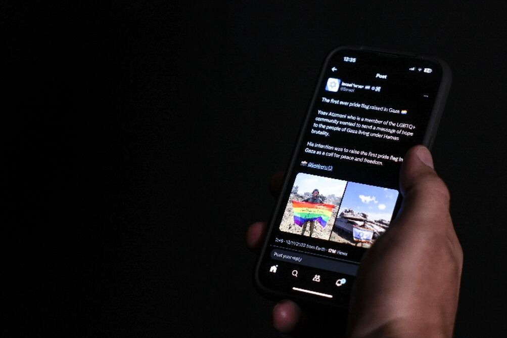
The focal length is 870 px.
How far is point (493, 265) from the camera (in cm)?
56.8
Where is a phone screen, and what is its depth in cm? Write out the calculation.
Position in the image: (348, 171)
Edge pixels: (291, 295), (400, 54)
Size in the image = sqrt((400 - 291)^2 + (295 - 54)^2) = 265 px
True size: about 14.7 cm
Distance from the camera = focal length * true size / size in the image = 870 * 14.7 / 265 = 48.3 cm
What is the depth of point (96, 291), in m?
0.622
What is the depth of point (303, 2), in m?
0.633
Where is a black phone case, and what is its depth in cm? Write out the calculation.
Position in the image: (293, 156)
Edge pixels: (259, 290), (418, 55)
Size in the image = sqrt((418 - 259)^2 + (290 - 55)^2) = 284 px
True size: about 15.5 cm
Distance from the camera = focal length * true size / size in the image = 870 * 15.5 / 284 = 47.5 cm
